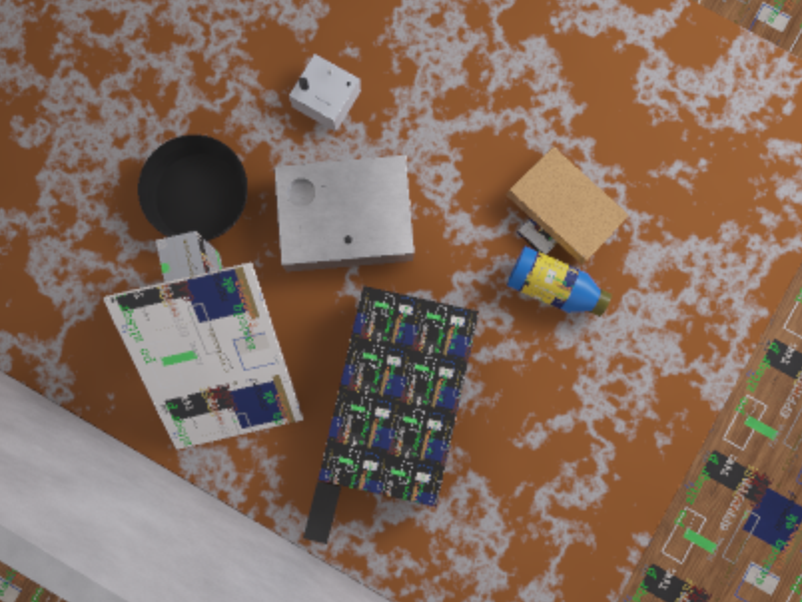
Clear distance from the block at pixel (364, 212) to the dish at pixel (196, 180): 3.4 cm
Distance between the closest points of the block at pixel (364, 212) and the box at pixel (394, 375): 3.7 cm
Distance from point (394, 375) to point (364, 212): 19.8 cm
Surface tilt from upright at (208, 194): 90 deg
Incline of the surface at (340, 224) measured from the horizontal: 0 deg
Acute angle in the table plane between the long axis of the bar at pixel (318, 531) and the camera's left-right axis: 76 deg
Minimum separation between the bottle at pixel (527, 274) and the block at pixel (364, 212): 11.6 cm
